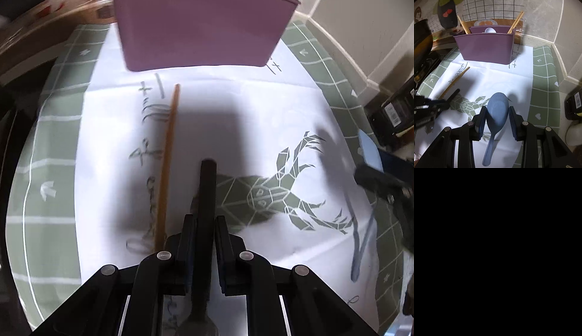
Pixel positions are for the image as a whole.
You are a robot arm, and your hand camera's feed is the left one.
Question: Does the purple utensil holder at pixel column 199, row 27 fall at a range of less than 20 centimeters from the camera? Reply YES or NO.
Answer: YES.

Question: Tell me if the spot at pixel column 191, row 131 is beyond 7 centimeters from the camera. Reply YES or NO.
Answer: YES.

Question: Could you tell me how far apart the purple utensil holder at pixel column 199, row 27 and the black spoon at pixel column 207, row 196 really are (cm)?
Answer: About 15.3 centimeters.

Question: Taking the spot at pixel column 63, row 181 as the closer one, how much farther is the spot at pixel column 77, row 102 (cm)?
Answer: About 2.8 centimeters.

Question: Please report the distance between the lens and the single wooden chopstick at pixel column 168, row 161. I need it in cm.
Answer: About 13.9 centimeters.

